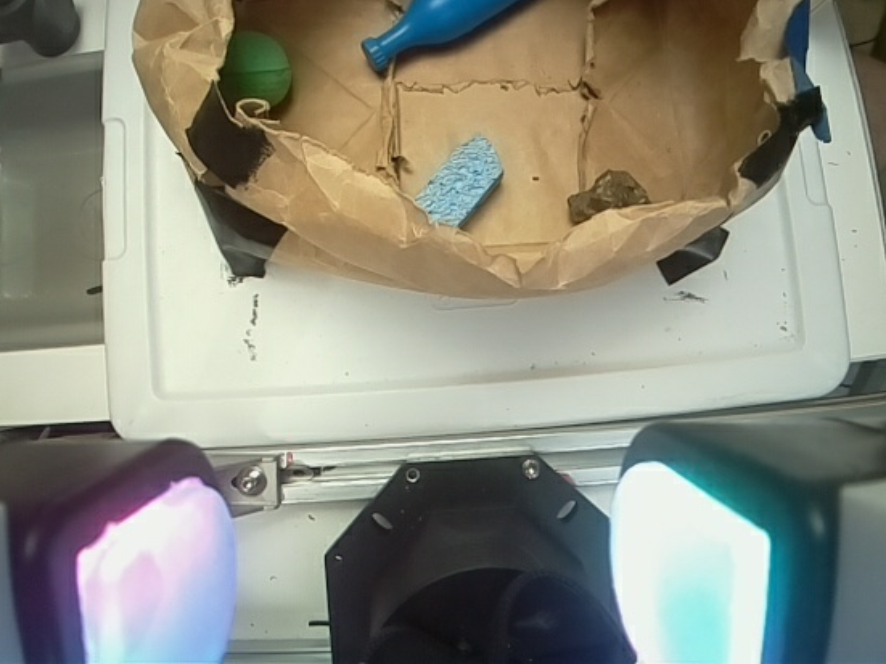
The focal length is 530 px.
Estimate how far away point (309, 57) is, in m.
0.30
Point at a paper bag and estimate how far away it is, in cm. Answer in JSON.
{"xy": [315, 222], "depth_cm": 18.0}
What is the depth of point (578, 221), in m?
0.29
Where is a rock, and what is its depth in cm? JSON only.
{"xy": [607, 195], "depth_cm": 27.6}
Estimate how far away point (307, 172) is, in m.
0.17
